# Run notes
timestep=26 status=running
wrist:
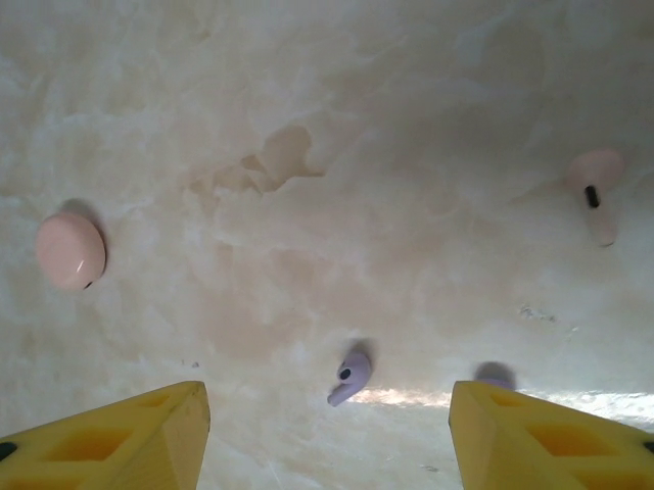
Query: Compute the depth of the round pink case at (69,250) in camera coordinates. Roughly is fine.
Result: about 0.24 meters
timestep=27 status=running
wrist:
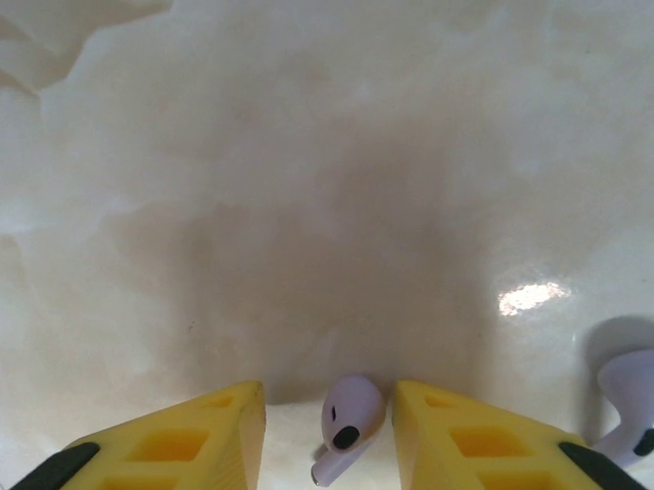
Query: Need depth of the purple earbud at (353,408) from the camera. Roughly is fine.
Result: about 0.08 meters
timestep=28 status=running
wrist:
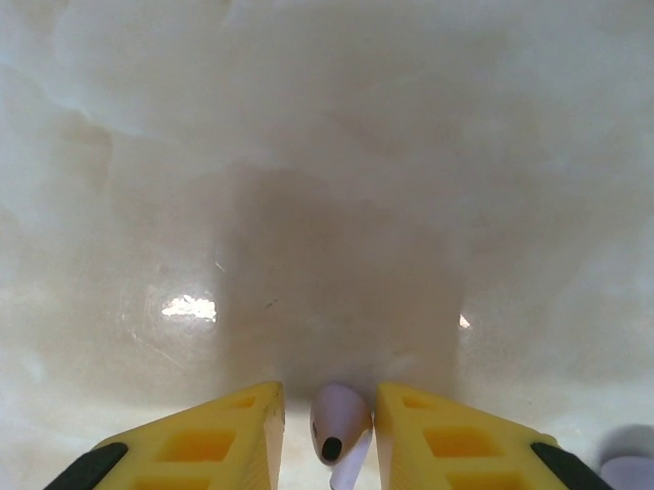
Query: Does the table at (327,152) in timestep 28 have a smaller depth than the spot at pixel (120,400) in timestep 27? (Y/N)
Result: Y
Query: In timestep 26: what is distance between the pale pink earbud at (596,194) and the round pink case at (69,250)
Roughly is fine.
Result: about 0.27 meters
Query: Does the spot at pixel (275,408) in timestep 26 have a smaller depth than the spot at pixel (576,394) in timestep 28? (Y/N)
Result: N
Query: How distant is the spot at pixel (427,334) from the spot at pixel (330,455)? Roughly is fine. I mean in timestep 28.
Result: about 0.03 meters
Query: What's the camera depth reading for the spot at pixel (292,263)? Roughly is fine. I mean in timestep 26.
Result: about 0.20 meters
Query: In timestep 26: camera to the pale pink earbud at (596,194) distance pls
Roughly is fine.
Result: about 0.13 meters
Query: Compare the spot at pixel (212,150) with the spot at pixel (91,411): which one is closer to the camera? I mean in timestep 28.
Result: the spot at pixel (212,150)
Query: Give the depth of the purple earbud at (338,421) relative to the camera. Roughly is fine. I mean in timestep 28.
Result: about 0.09 meters
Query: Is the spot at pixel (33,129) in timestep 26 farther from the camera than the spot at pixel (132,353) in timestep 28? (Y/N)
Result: Y
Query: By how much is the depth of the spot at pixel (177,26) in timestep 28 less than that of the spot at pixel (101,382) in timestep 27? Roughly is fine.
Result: 0.03 meters
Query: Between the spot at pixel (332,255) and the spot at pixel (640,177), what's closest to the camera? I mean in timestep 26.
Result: the spot at pixel (640,177)
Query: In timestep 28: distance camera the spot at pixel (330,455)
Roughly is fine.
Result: about 0.08 meters
